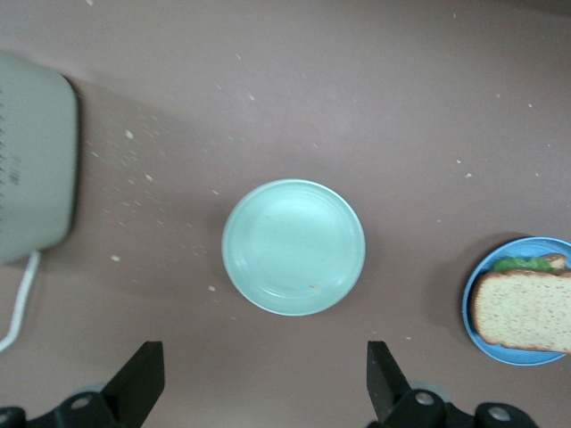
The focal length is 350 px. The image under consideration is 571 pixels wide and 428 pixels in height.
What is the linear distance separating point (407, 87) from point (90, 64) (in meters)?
0.43

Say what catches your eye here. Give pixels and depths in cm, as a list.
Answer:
- silver toaster (31, 169): 39.8 cm
- sandwich (526, 308): 47.7 cm
- blue plate (513, 355): 52.2 cm
- empty pale green plate (293, 247): 50.6 cm

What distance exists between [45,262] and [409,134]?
1.875 feet

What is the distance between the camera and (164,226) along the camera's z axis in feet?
1.67

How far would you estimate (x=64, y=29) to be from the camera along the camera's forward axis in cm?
46.2

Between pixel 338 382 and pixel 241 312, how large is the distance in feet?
0.64

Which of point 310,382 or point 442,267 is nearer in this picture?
point 442,267

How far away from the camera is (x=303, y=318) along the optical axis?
532mm

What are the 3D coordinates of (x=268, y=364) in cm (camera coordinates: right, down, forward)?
(-3.1, 23.2, 54.7)

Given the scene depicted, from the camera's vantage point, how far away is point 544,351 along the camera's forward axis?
0.48 metres

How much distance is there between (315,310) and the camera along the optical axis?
51.2 centimetres

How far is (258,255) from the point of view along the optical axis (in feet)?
1.67

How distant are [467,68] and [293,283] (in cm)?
38.5

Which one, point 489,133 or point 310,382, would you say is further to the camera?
point 310,382

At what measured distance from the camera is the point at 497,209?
496 millimetres

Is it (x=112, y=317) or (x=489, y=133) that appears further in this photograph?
(x=112, y=317)

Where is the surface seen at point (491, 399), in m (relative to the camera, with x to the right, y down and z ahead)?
(0.327, 0.294, 0.552)

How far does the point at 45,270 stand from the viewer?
1.719 ft
